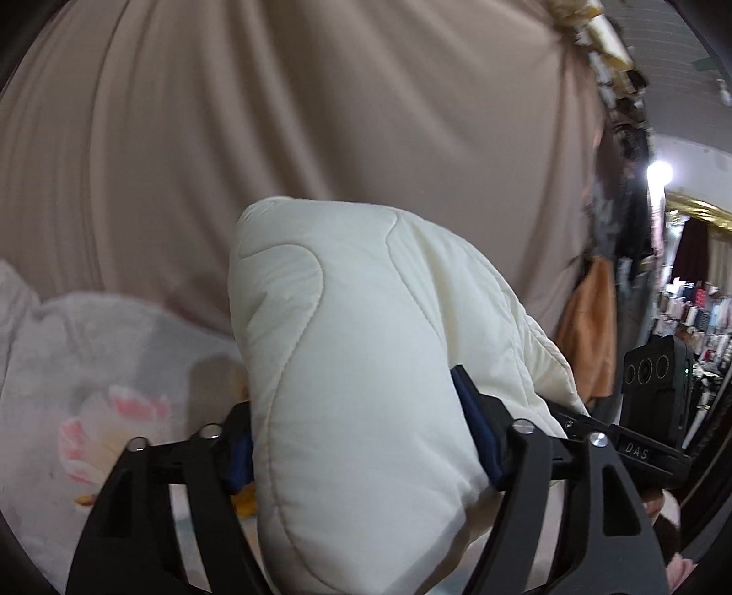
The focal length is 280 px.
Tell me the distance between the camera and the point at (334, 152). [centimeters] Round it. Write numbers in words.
Thirty-eight centimetres

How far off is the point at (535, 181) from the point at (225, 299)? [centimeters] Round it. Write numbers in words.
Seventy-four centimetres

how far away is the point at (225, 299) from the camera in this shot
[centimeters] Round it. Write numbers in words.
Forty-five centimetres

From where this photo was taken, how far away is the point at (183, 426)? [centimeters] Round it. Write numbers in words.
Twenty-nine centimetres

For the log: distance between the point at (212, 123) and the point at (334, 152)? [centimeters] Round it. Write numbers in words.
Nineteen centimetres

